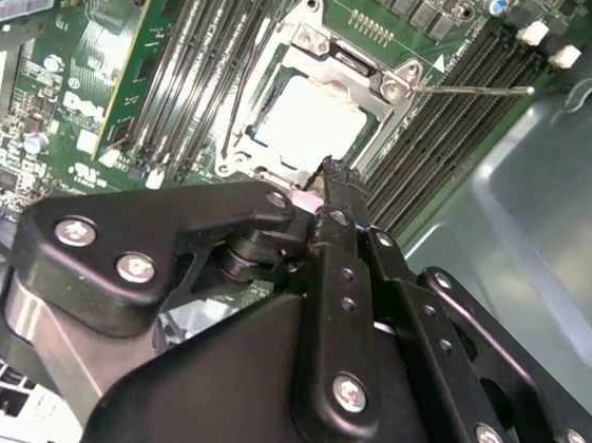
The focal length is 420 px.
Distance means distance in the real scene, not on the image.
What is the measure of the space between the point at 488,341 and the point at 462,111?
141 mm

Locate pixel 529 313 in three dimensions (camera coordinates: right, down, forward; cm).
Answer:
(9.2, 3.6, 16.3)

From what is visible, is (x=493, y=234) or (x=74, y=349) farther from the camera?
(x=493, y=234)

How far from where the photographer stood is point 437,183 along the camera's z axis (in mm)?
230

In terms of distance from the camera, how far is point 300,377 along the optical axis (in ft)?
0.218

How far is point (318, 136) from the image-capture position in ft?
0.685

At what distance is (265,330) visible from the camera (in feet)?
0.249

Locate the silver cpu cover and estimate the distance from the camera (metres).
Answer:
[339,57], 0.189 metres

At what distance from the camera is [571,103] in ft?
0.609

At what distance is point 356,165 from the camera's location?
0.729 feet

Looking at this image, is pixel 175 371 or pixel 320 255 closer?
pixel 175 371

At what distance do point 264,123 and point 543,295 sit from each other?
144 millimetres

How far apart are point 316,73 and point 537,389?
0.501ft

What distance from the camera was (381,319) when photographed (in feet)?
0.326

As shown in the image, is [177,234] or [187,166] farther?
[187,166]

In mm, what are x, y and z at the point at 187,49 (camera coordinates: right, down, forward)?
(-49, -79, 190)

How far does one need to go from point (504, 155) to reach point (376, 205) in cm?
7.2

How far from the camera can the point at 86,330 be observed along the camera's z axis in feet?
0.222
